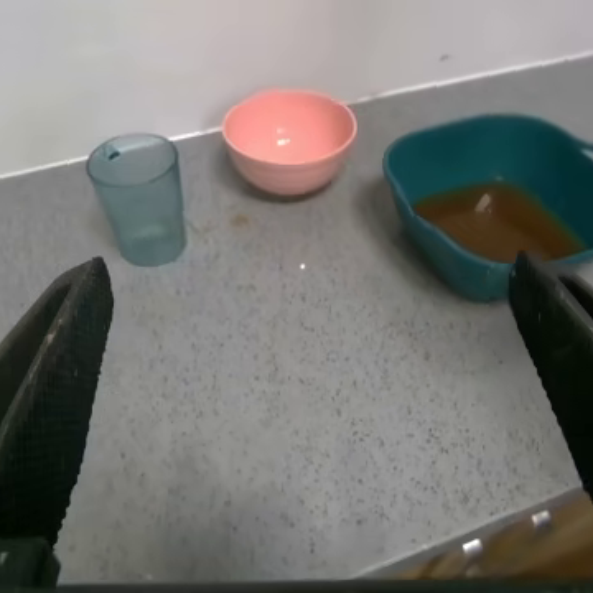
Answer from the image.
**Find a bowl. Give the pixel, then the depth in m.**
289,140, 0.641 m

**What's the z-distance of the basin seen at 519,203 from the camera (m)? Leave out the unit.**
0.579

**Find the cup and give the pixel.**
137,200

